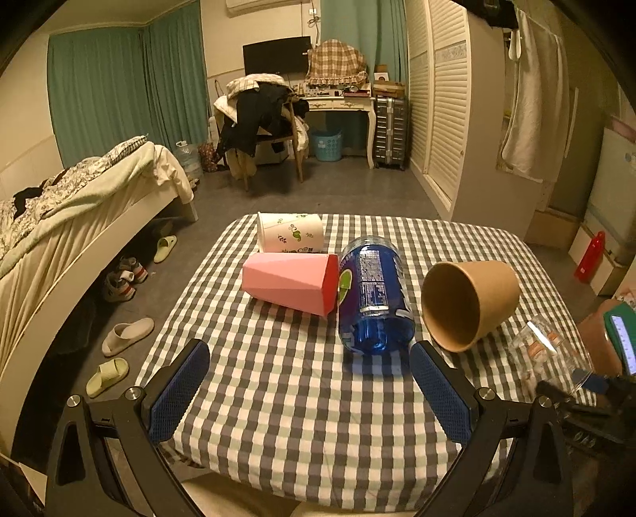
What's the distance from my viewpoint to the spot at pixel (350, 237)? (Unit: inches) No need to be exact.
=> I'd say 15 inches.
Say which is more distant from the camera: the spot at pixel (415, 292) or the spot at pixel (442, 325).
=> Probably the spot at pixel (415, 292).
Work out how far the spot at pixel (478, 113) is from the camera's viewpoint. (Unit: inches) No need to be exact.
=> Its depth is about 30 inches.
Estimate, in the real 3D scene, the distance from the spot at pixel (330, 306) to the spot at pixel (442, 325). (Unit: inches) No need to be exact.
=> About 5 inches apart.
Out of the spot at pixel (330, 306) and the spot at pixel (509, 217), which is closer in?
=> That would be the spot at pixel (330, 306).
Please give distance of the spot at pixel (415, 292) from the spot at pixel (509, 217). (Unit: inches) No need to be exact.
=> Around 55 inches.
What distance is the spot at pixel (478, 218) from the camera at? (Unit: inches) No need to be exact.
=> I'd estimate 45 inches.
